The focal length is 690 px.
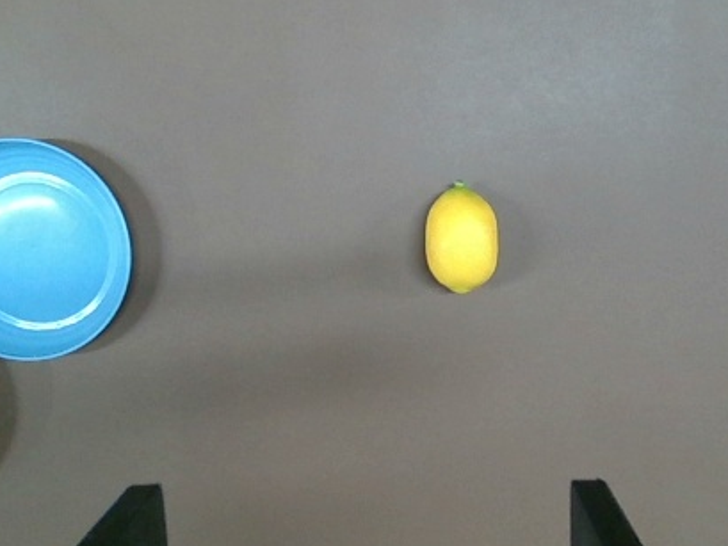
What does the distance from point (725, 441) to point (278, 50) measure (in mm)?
535

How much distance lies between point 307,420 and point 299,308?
0.350 ft

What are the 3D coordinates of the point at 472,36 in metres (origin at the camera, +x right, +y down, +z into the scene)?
(0.093, -0.203, 0.577)

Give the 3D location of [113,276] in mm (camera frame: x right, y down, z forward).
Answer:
(-224, 3, 636)

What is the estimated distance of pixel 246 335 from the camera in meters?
0.647

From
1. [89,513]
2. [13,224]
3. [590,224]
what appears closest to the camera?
[590,224]

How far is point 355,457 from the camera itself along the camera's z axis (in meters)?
0.656

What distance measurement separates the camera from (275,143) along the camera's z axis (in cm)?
61.3

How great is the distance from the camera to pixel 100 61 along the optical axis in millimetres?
618

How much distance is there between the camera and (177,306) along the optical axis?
649 mm

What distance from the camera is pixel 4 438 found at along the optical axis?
69.3cm

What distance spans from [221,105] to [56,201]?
0.174 m

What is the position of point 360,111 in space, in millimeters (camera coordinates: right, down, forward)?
(-3, -142, 599)

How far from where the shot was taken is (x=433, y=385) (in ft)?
2.082

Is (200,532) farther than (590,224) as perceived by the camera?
Yes

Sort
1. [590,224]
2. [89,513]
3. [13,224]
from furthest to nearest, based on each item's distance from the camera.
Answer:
[89,513]
[13,224]
[590,224]

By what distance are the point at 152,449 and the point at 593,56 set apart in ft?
1.777

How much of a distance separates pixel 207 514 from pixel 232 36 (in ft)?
1.468

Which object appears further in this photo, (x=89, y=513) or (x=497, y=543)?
(x=89, y=513)

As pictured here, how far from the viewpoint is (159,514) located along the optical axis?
153 millimetres

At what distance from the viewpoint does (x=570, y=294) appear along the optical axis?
0.606m

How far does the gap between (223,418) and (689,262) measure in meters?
0.450

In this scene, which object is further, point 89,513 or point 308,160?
point 89,513
